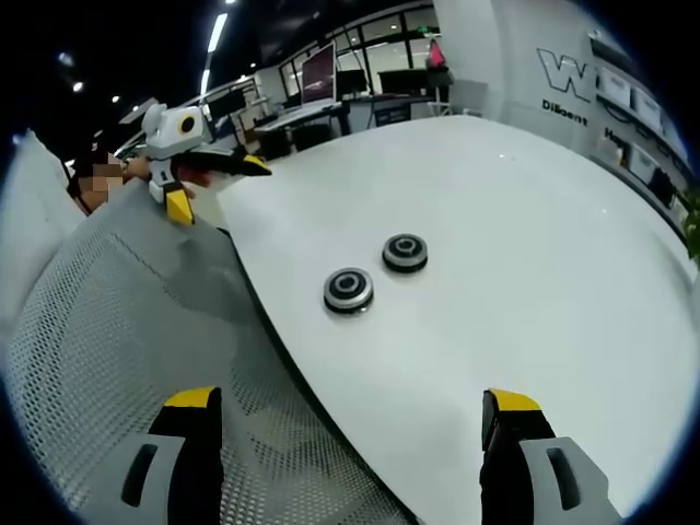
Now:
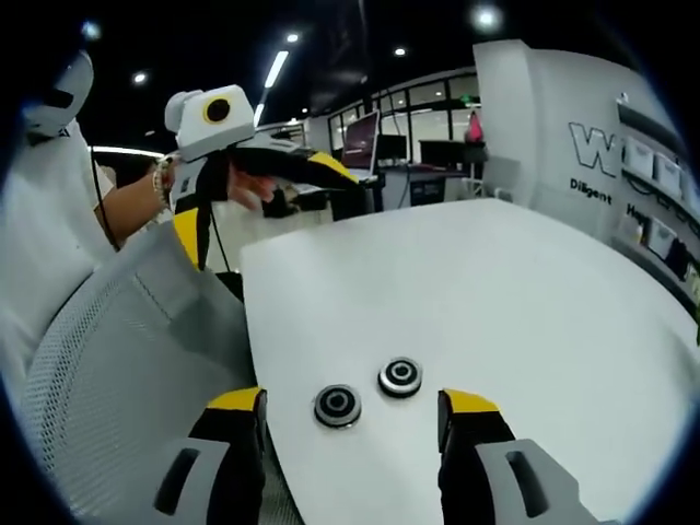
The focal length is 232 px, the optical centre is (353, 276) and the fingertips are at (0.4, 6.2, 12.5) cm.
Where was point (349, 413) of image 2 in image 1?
[361, 293]
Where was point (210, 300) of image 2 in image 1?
[197, 237]
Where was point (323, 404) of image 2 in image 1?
[332, 289]
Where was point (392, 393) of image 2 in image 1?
[398, 267]
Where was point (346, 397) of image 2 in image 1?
[356, 278]
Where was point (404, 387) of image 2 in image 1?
[410, 260]
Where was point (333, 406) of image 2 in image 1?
[343, 288]
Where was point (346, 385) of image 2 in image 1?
[353, 268]
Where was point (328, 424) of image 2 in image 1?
[341, 310]
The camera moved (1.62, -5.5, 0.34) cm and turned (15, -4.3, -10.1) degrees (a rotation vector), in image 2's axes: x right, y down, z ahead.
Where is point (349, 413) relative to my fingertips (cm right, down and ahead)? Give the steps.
Same point in image 1: (361, 293)
Lens distortion: too large to triangulate
Estimated depth ≈ 17.5 cm
Right of the camera ≈ -0.3 cm
Down from the camera ≈ 11.8 cm
Offset = (right, down, depth) − fingertips = (-0.3, 11.8, 17.5) − (0.4, 6.2, 12.5) = (-0.7, 5.6, 5.0) cm
If I closed now, would that point be between the fingertips? no
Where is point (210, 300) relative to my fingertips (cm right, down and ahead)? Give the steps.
Same point in image 1: (197, 237)
Lens distortion: too large to triangulate
Estimated depth ≈ 28.9 cm
Right of the camera ≈ -20.7 cm
Down from the camera ≈ 3.4 cm
Offset = (right, down, depth) − fingertips = (-20.7, 3.4, 28.9) − (0.4, 6.2, 12.5) = (-21.1, -2.8, 16.4) cm
If I closed now, would that point be between the fingertips? no
